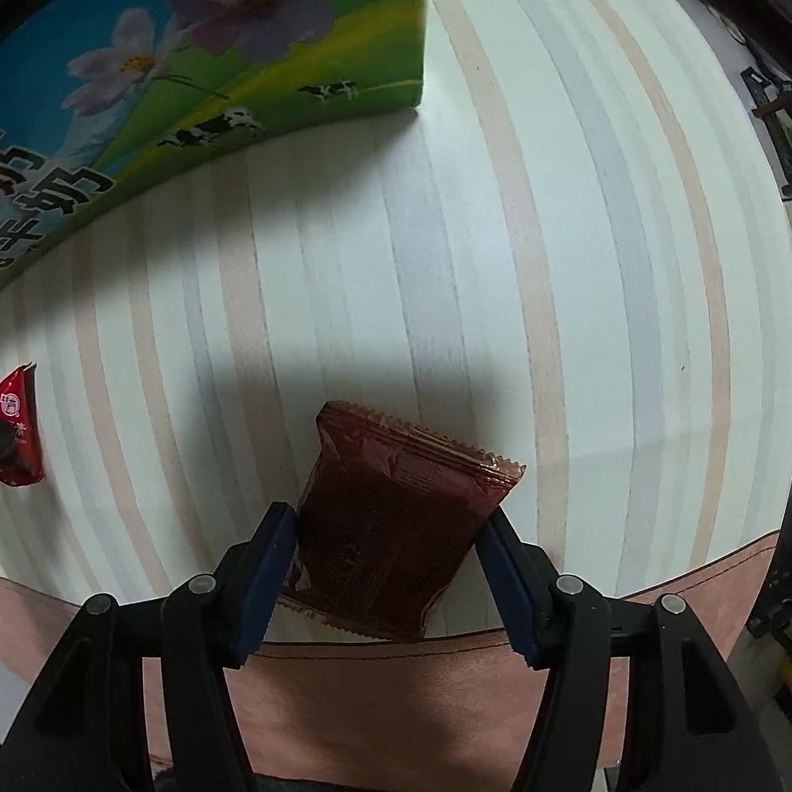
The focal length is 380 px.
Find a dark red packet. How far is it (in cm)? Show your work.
Position in the image: (398, 499)
Endpoints: (302, 500), (464, 556)
Size in pixels = √((464 − 302)² + (556 − 500)²) = 171 px
Actual size ≈ 4.7 cm
Depth = focal length × actual size / size in pixels = 380 × 4.7 / 171 = 10.4 cm
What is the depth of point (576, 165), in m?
0.085
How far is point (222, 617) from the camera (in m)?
0.061
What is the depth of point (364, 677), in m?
0.131
